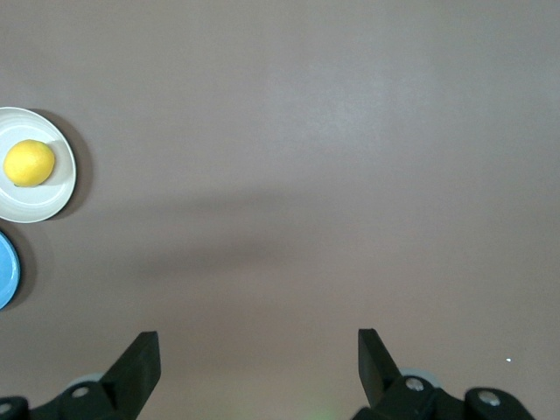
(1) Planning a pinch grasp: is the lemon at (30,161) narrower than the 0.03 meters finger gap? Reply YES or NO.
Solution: NO
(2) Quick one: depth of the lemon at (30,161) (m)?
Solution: Somewhere near 0.553 meters.
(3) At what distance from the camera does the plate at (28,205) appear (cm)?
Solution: I'd estimate 61.7 centimeters.
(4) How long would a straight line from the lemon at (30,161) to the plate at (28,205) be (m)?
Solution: About 0.108 meters apart.
